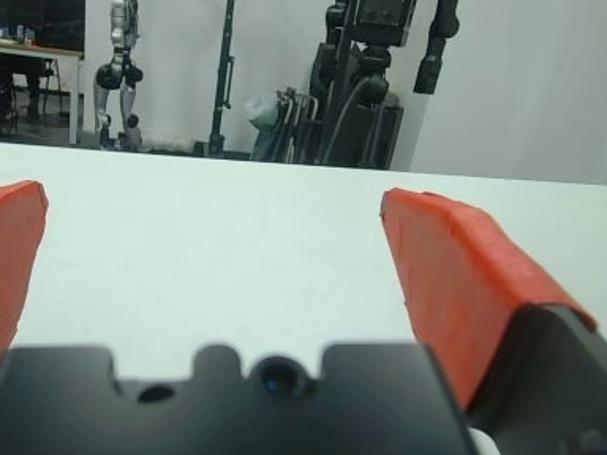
hey which is further back, point (244, 75) or point (130, 285)
(a) point (130, 285)
(b) point (244, 75)
-> (b) point (244, 75)
Would you say point (187, 76) or point (524, 33) is farther from the camera?
(a) point (524, 33)
(b) point (187, 76)
-> (b) point (187, 76)
Let me know the depth of point (264, 78).
(a) 3.01 metres
(b) 6.16 metres
-> (a) 3.01 metres
